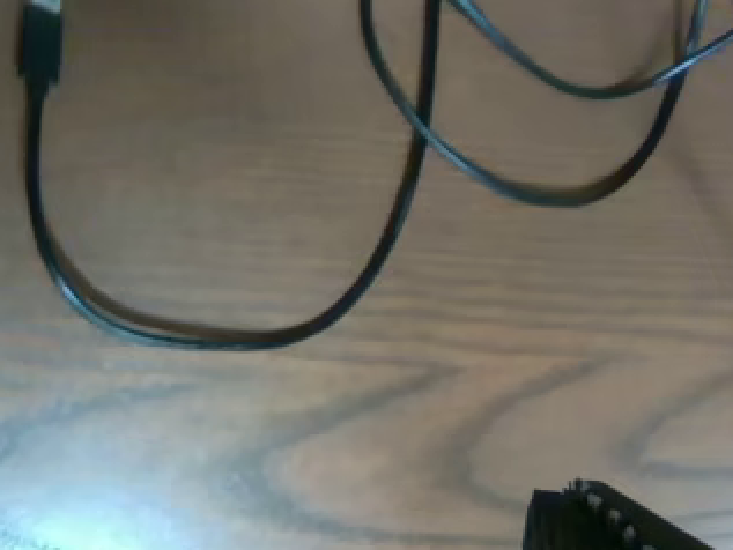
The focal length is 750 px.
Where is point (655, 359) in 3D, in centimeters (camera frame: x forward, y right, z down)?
(39.2, 13.9, 4.1)

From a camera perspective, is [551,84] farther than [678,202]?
No

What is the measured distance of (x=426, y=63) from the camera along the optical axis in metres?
0.339

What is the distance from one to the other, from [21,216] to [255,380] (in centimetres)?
11.1

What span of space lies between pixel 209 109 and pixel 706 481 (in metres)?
0.306

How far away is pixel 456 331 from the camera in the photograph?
34.3 centimetres

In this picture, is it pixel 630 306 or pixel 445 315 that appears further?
pixel 630 306

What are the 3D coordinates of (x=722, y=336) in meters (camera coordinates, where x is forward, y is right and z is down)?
(0.412, 0.178, 0.031)

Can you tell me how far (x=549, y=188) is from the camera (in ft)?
1.202

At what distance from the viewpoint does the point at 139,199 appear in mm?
281

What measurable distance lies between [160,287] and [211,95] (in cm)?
7.9

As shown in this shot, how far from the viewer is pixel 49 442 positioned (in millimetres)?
264

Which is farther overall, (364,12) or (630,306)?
(630,306)

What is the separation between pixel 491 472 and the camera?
34.9cm

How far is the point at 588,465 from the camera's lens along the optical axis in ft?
1.223

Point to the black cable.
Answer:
[200,340]

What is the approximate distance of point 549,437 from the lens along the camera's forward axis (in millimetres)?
363

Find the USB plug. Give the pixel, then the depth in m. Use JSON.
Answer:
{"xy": [42, 31], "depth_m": 0.263}

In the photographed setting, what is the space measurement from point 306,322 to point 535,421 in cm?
12.2
